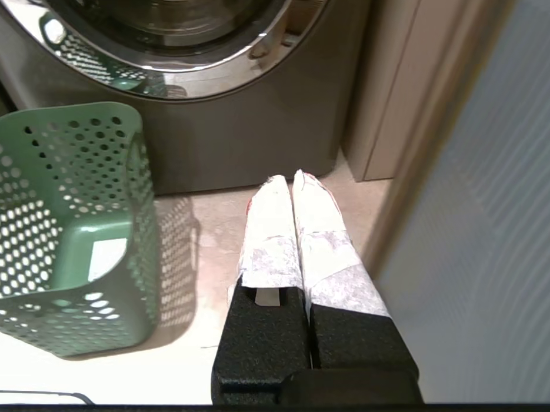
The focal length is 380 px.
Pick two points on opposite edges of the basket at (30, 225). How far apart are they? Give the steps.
Physical size ~ 43.0 cm
Endpoints: (12, 113), (52, 353)
Size in pixels = sqrt((52 - 12)**2 + (353 - 113)**2) = 243 px
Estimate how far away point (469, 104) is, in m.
0.39
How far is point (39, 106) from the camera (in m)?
0.72
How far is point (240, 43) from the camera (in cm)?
66.2
